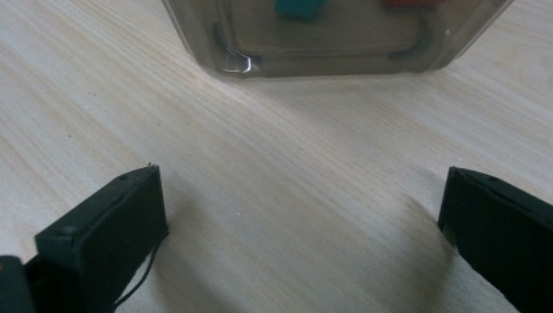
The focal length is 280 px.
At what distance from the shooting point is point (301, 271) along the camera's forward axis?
92mm

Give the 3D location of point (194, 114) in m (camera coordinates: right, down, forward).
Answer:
(-0.034, -0.018, 0.119)

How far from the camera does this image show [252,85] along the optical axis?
0.413 ft

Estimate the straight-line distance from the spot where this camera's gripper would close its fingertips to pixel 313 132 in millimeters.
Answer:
18

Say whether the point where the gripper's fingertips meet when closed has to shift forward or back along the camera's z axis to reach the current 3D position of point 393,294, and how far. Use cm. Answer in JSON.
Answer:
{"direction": "back", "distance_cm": 2.4}

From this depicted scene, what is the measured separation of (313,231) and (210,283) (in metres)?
0.038

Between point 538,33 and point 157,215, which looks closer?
point 157,215

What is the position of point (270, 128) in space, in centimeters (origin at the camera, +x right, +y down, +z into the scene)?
(-0.2, -1.1, 11.6)

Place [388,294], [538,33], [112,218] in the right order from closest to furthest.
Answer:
[112,218] < [388,294] < [538,33]

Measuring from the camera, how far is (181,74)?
0.129 metres

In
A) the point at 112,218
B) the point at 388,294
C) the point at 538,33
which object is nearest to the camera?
the point at 112,218

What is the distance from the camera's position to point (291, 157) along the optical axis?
0.110 m

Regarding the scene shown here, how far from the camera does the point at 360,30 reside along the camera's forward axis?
139mm

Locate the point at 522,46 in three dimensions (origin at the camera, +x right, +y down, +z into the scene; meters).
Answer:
(0.119, -0.053, 0.136)

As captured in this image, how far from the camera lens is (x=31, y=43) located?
139 mm

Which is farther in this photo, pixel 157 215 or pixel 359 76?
pixel 359 76

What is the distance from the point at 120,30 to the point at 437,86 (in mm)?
155

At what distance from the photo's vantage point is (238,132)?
115 millimetres

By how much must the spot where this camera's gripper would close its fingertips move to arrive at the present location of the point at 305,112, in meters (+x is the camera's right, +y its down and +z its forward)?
(0.004, -0.025, 0.007)

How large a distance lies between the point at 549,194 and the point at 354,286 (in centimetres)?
8.1

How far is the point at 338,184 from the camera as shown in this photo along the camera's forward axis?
0.105 m

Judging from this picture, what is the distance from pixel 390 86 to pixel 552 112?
0.219ft

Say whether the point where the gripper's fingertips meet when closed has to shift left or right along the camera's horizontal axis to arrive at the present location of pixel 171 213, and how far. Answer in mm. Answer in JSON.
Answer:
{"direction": "left", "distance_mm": 46}

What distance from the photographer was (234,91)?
0.408 feet

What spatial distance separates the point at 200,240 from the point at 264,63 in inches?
3.17

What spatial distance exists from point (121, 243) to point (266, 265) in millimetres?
45
